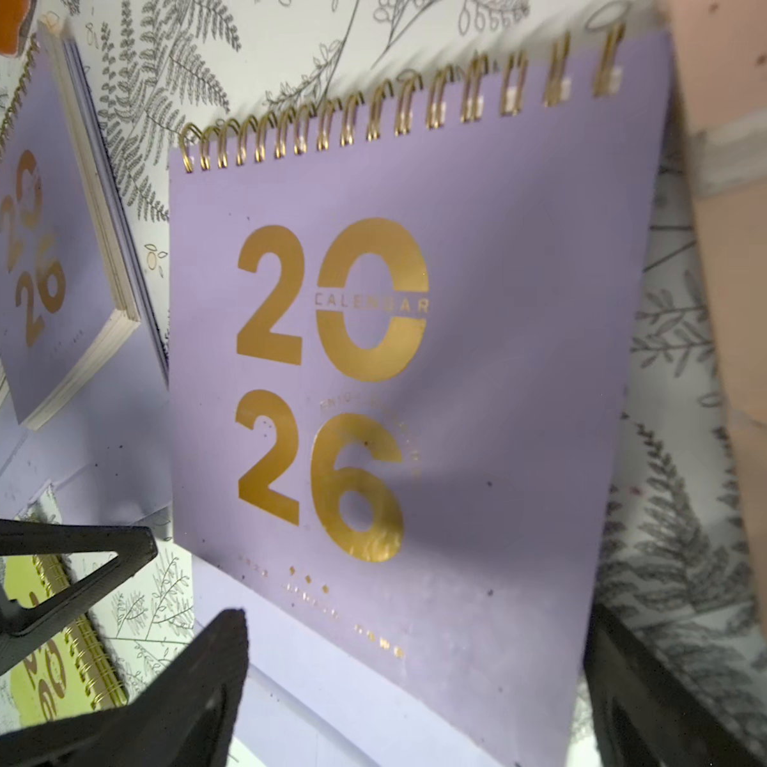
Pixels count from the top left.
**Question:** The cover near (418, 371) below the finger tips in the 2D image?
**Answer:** no

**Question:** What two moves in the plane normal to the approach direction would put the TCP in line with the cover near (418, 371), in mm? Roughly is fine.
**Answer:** 2 mm right, 43 mm up

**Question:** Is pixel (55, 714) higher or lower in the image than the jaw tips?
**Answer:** lower

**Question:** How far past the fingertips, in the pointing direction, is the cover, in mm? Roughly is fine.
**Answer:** approx. 37 mm

